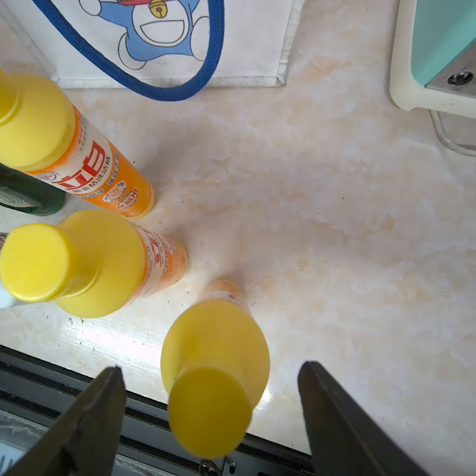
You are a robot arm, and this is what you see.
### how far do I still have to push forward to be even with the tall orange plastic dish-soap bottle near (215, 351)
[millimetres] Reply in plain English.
Along where the gripper points, the separation between its tips and the tall orange plastic dish-soap bottle near (215, 351) is 12 mm.

